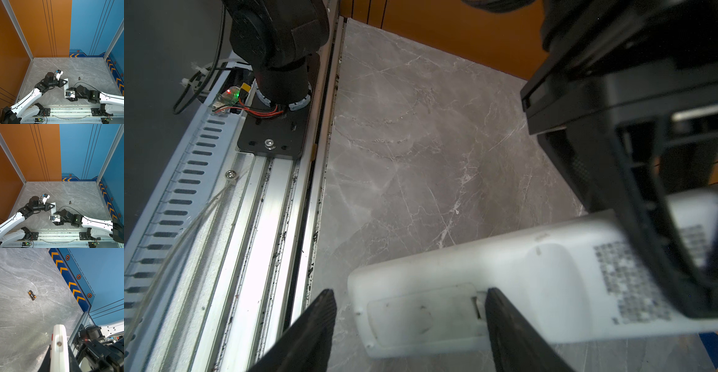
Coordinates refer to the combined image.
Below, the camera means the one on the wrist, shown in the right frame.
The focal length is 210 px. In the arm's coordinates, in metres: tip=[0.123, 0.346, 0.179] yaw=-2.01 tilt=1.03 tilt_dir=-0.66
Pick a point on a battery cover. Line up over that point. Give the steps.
Battery cover: at (423, 312)
Where the gripper would land: (403, 299)
Error right in the image: about 0.009 m
Error up in the image: about -0.006 m
Image right, in the arm's axes = (cos(yaw), sin(yaw)) = (cos(-2.01), sin(-2.01)) = (-0.425, -0.905)
Image up, in the arm's axes = (-sin(yaw), cos(yaw)) = (0.905, -0.425)
Move = error right * image right + error up * image up = 0.009 * (-0.425, -0.905) + (-0.006) * (0.905, -0.425) = (-0.009, -0.006) m
Target = tip + move = (0.123, 0.346) + (-0.009, -0.006) = (0.114, 0.340) m
Length of the move = sqrt((-0.009)^2 + (-0.006)^2) = 0.011 m
Already lined up (within 0.02 m)? 0.011 < 0.02, so yes
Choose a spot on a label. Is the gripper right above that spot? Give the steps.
Label: at (631, 283)
Where the gripper would land: (403, 299)
Error right in the image: about 0.075 m
Error up in the image: about 0.003 m
Image right, in the arm's axes = (cos(yaw), sin(yaw)) = (cos(-2.01), sin(-2.01)) = (-0.425, -0.905)
Image up, in the arm's axes = (-sin(yaw), cos(yaw)) = (0.905, -0.425)
Move = error right * image right + error up * image up = 0.075 * (-0.425, -0.905) + 0.003 * (0.905, -0.425) = (-0.029, -0.069) m
Target = tip + move = (0.123, 0.346) + (-0.029, -0.069) = (0.094, 0.277) m
Length of the move = sqrt((-0.029)^2 + (-0.069)^2) = 0.075 m
Lined up (within 0.02 m)? 0.075 >= 0.02, so no
